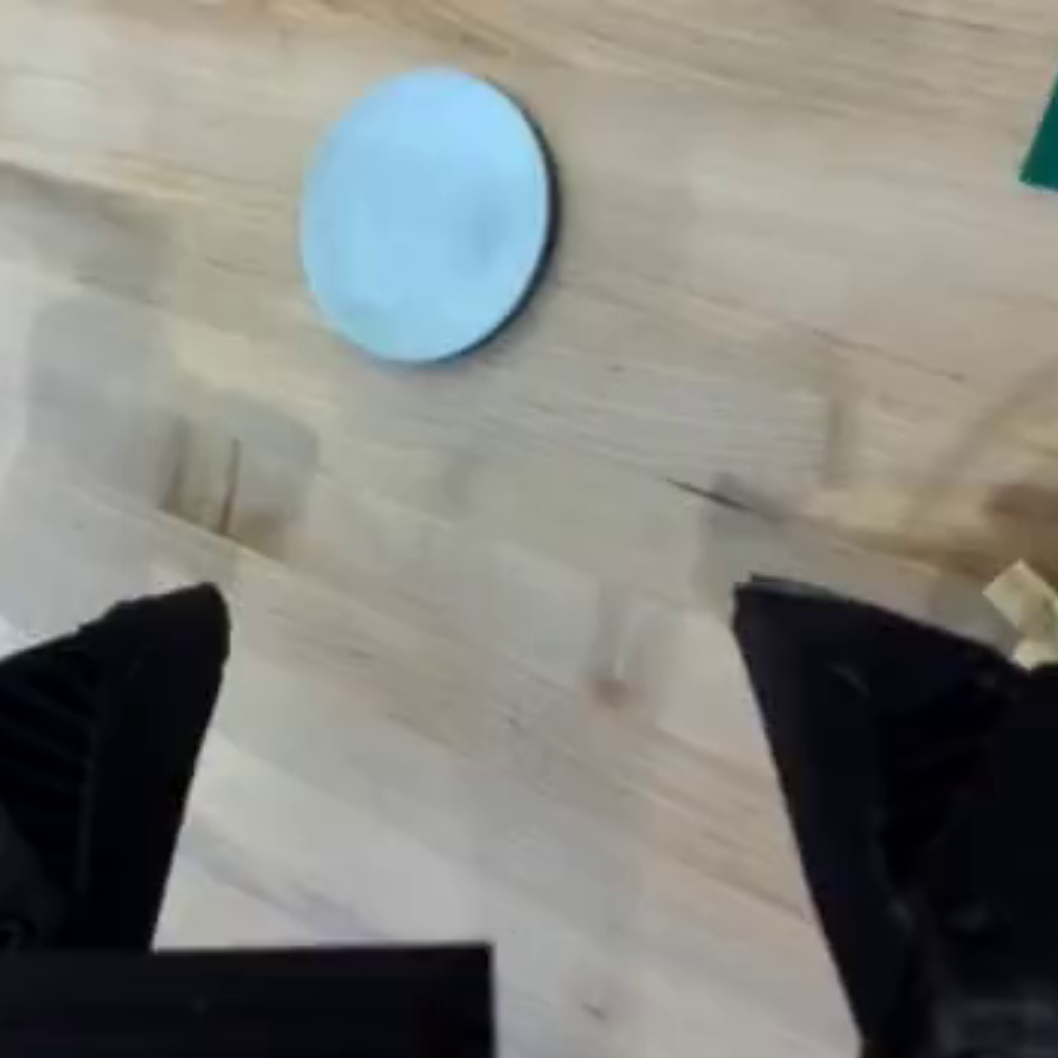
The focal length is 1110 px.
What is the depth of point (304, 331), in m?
0.484
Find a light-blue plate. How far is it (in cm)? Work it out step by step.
Pixel: (431, 201)
Endpoints: (425, 71), (425, 362)
Span in the image = 362 - 71 = 291 px
Real span ≈ 11.4 cm
Depth = focal length · real span / span in the image = 1110 · 11.4 / 291 = 43.5 cm
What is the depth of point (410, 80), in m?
0.442
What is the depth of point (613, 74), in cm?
41.0
